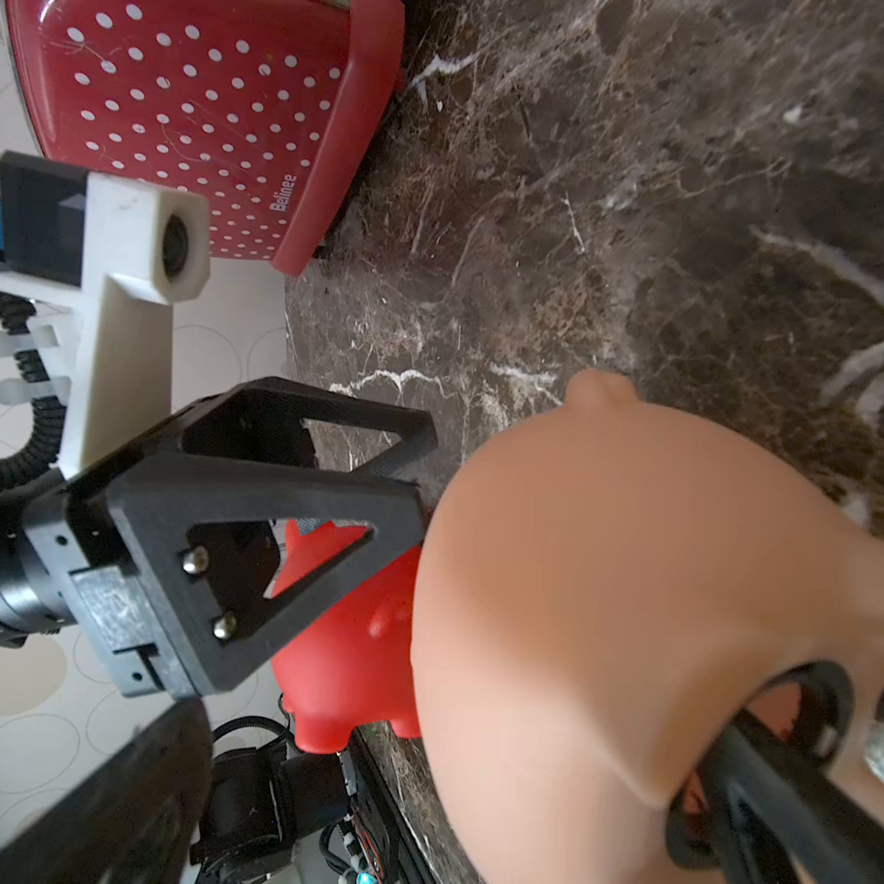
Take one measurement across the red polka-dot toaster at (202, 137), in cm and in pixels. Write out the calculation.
Physical size ≈ 19.8 cm
Edges: (37, 137), (371, 137)
Size in pixels = 371 - 37 = 334 px
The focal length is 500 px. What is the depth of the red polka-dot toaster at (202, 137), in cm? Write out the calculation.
Distance = focal length × physical size / size in pixels = 500 × 19.8 / 334 = 29.6 cm
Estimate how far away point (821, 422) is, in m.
0.130
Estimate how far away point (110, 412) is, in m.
0.157
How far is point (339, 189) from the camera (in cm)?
35.5
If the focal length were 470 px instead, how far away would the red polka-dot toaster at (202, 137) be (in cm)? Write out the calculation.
Distance = focal length × physical size / size in pixels = 470 × 19.8 / 334 = 27.9 cm
